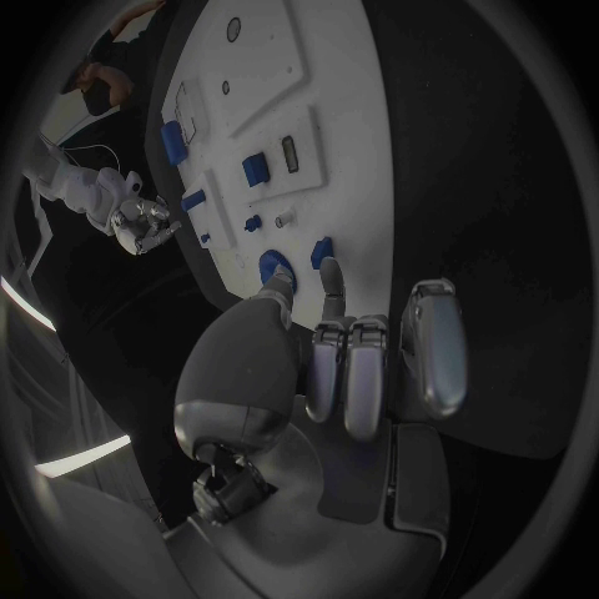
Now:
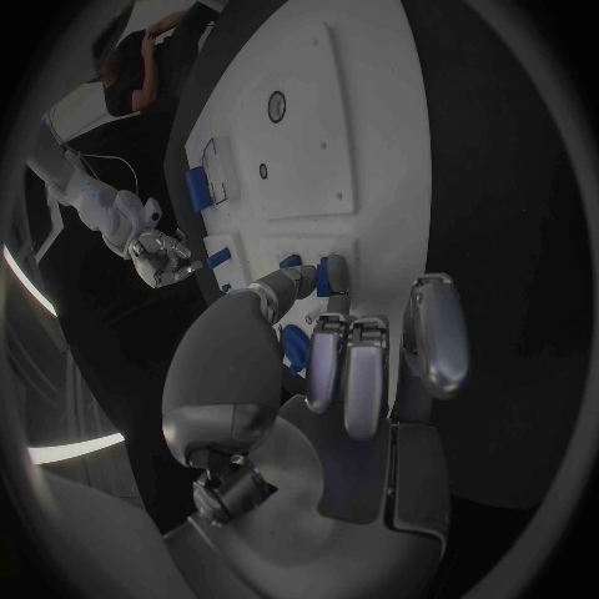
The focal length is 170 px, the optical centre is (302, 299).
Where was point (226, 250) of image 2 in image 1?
[201, 192]
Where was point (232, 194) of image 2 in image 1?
[203, 130]
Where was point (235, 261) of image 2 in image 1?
[210, 201]
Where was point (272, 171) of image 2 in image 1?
[233, 86]
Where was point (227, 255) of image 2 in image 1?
[202, 197]
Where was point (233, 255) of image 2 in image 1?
[208, 194]
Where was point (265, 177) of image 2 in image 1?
[227, 93]
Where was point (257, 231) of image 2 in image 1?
[226, 156]
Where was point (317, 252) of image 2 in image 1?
[278, 137]
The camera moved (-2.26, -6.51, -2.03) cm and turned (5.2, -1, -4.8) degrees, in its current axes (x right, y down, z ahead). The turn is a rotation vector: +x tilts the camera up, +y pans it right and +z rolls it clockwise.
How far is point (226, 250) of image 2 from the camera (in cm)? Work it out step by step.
Same point in image 1: (201, 192)
Lens distortion: too large to triangulate
Estimated depth ≈ 25.3 cm
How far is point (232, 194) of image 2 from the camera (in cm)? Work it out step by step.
Same point in image 1: (203, 130)
Lens distortion: too large to triangulate
Estimated depth ≈ 18.9 cm
